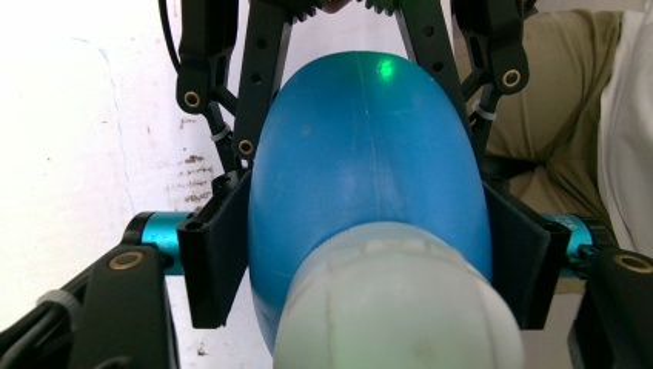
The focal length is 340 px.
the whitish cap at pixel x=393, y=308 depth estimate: 4.9 cm.
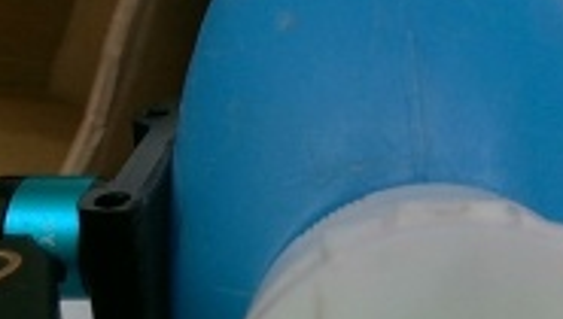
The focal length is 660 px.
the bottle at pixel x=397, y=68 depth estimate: 7.8 cm.
